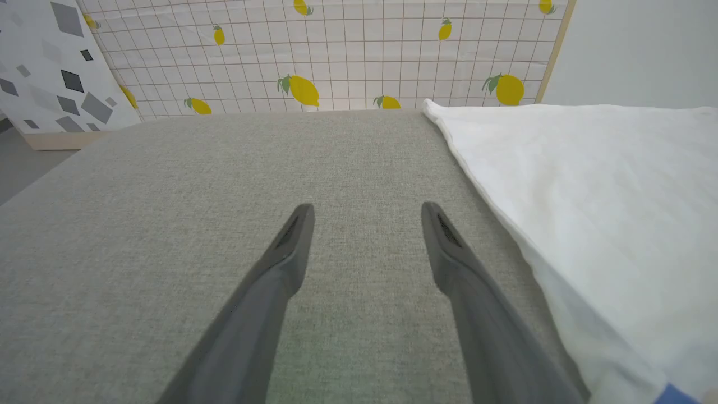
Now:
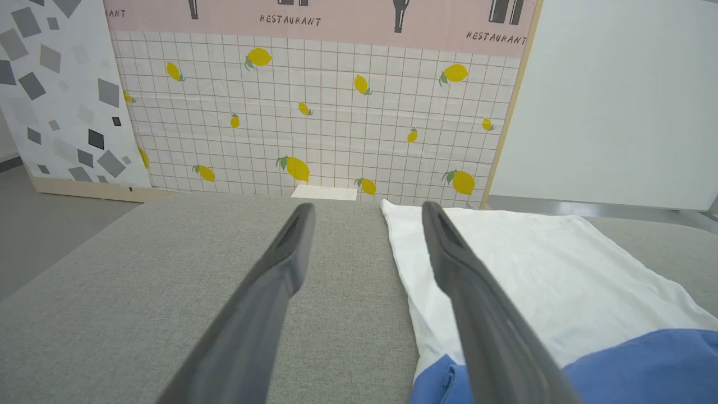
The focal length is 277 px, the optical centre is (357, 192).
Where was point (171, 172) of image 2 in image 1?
[162, 110]
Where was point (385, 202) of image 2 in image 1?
[429, 102]
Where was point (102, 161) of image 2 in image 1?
[87, 106]
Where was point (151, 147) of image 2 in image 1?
[133, 83]
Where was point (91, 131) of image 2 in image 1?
[64, 72]
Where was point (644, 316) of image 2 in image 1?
out of view
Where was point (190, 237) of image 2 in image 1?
[144, 175]
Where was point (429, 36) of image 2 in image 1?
out of view
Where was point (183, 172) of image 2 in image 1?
[175, 109]
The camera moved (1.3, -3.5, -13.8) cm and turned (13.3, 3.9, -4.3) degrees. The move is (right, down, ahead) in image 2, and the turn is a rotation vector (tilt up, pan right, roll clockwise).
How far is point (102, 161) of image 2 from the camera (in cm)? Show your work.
In image 1: (87, 106)
Lens distortion: too large to triangulate
Depth ~ 101.3 cm
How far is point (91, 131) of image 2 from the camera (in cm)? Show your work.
In image 1: (64, 72)
Lens distortion: too large to triangulate
Depth ~ 95.6 cm
